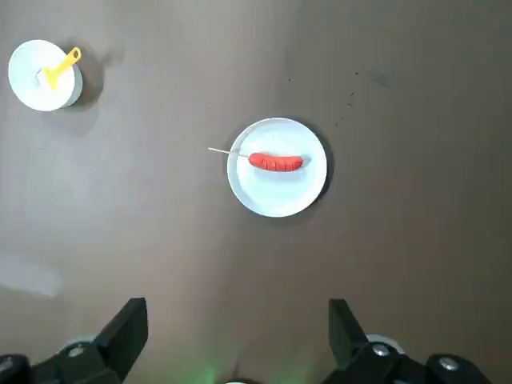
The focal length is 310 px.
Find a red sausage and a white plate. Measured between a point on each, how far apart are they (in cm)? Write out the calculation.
Red sausage: pixel (264, 162), depth ≈ 56.0 cm
White plate: pixel (270, 194), depth ≈ 59.7 cm
Gap across the image ≈ 5.9 cm
Depth gap = 59.7 − 56.0 = 3.7 cm
Total distance = √(gap across the image² + depth gap²) = √(5.9² + 3.7²) = 7.0 cm
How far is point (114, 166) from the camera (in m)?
0.606
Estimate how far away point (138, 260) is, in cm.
63.6
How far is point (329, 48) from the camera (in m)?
0.551
